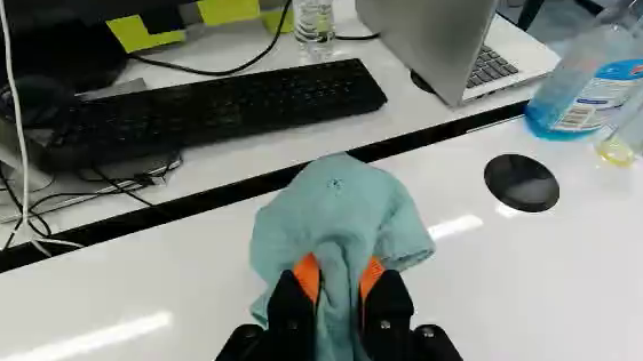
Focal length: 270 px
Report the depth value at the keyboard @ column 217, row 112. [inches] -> 14.0
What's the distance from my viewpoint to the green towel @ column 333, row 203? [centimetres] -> 14.0
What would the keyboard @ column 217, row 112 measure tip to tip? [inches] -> 17.1
